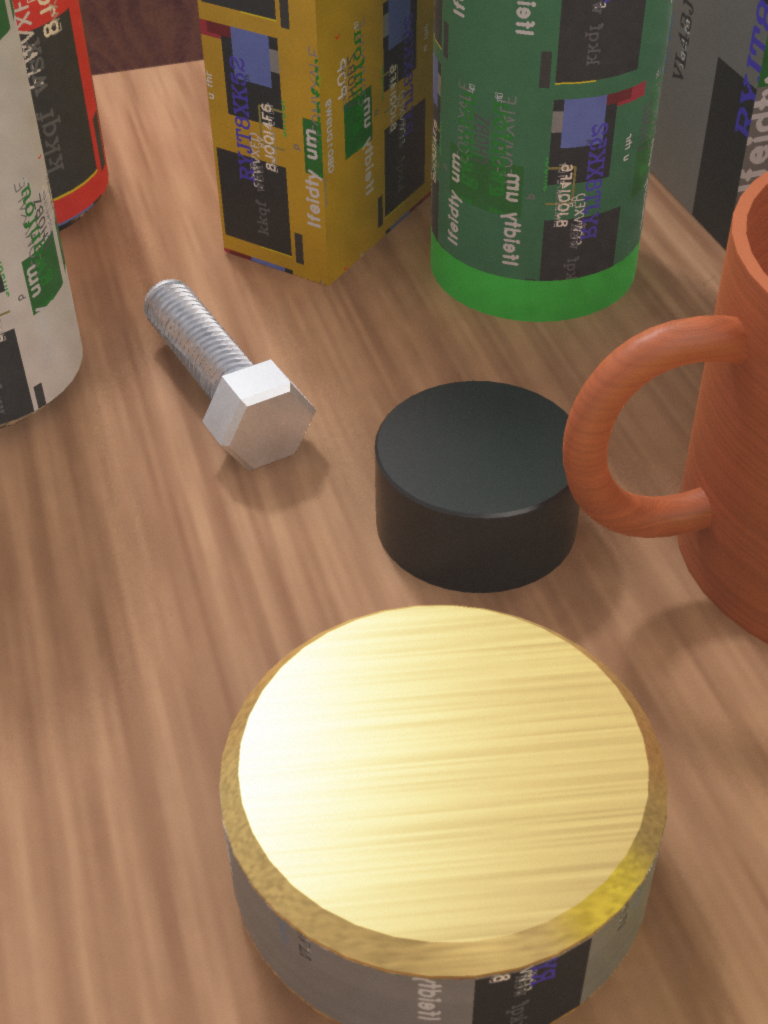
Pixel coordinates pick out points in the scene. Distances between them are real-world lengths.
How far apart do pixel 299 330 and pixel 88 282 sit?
7.5 centimetres

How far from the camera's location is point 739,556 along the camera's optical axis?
0.312 metres

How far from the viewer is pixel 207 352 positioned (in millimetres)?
376

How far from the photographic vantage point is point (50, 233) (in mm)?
359

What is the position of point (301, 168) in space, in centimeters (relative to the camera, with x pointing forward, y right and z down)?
(40.6, -2.5, -10.4)

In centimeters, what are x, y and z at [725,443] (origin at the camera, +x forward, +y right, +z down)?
(30.3, 7.7, -1.5)

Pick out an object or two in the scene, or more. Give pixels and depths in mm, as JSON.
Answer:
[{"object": "mug", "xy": [719, 434], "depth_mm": 305}, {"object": "can", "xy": [442, 819], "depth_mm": 243}]

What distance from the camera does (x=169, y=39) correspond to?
2.876 feet

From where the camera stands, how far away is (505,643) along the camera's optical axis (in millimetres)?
274

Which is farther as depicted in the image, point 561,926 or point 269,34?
point 269,34

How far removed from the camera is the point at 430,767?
0.825ft

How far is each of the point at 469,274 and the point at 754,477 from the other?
0.477ft

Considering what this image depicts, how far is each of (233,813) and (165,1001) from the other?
4.1cm

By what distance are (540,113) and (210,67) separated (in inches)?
4.04

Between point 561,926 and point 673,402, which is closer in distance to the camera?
point 561,926

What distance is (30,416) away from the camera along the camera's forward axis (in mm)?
385

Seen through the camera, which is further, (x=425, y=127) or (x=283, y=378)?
(x=425, y=127)

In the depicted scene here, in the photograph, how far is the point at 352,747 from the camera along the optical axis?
25.5 cm
